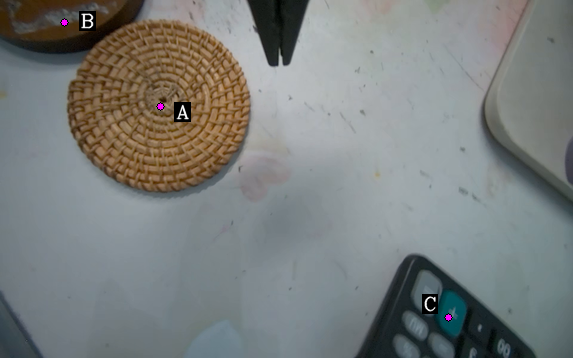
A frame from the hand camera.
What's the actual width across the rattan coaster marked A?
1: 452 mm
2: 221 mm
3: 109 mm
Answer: 3
